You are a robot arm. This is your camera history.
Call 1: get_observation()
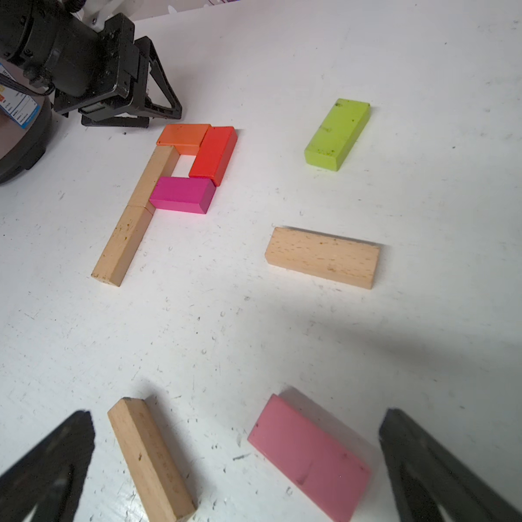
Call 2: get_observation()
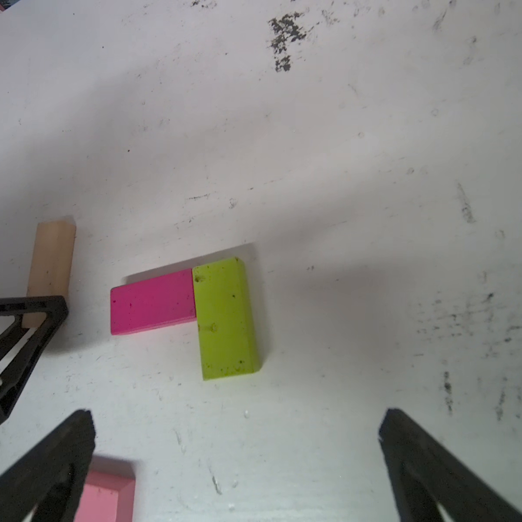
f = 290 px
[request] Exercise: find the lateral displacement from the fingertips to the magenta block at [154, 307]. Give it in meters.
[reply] Looks like 0.052m to the left.
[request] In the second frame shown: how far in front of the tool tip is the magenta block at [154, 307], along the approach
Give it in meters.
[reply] About 0.085m along the axis.
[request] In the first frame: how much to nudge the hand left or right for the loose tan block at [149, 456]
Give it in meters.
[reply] That's 0.053m to the left.
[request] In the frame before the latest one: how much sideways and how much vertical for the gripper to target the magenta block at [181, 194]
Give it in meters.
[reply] Move 0.055m to the left and 0.014m up.
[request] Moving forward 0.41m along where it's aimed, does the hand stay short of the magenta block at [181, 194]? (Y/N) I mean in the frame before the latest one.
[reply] N
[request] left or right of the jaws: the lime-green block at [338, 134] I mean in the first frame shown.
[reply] Hmm, right.
